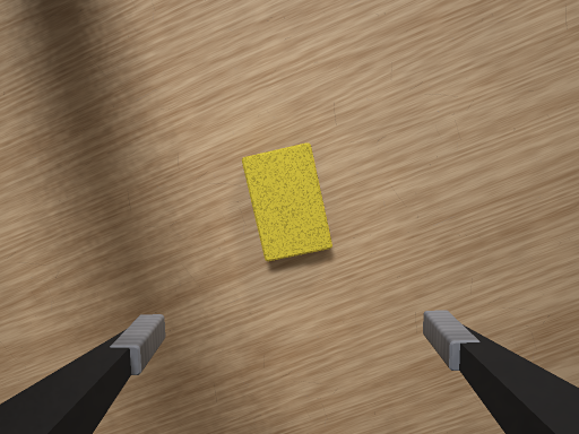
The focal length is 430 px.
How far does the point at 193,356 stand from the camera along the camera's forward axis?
45.9 cm

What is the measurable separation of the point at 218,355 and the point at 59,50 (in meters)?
0.352

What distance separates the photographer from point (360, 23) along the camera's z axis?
0.404m

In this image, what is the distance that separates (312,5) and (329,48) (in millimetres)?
43

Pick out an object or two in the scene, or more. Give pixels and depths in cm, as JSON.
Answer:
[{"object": "sponge", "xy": [287, 201], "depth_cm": 40.1}]

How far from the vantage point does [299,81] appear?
41.5 centimetres

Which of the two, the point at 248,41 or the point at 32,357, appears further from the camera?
the point at 32,357

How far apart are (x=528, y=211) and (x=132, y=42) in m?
0.423

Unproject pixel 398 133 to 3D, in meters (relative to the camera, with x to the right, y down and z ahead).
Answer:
(0.106, -0.081, 0.415)

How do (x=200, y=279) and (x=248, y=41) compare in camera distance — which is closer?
(x=248, y=41)

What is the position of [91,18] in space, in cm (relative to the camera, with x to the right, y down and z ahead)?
(-19.6, -19.6, 42.0)

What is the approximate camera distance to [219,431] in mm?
468

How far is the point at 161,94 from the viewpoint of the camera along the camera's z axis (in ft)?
1.394

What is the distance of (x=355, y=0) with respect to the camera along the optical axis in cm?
40.2

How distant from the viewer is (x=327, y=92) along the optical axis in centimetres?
41.4

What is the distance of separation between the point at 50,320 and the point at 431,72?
47.2cm

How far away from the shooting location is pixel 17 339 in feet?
1.539
